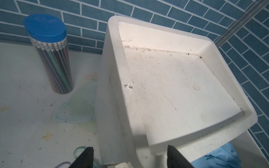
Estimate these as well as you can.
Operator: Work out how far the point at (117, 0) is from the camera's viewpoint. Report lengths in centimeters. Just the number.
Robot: 37.6
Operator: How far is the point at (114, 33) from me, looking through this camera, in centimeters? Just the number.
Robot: 14.0
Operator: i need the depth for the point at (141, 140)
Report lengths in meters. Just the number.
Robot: 0.092
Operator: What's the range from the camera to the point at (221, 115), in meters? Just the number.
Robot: 0.185
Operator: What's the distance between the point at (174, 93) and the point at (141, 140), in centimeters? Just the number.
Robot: 10.2
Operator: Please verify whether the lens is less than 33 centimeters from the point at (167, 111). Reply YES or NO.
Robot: YES
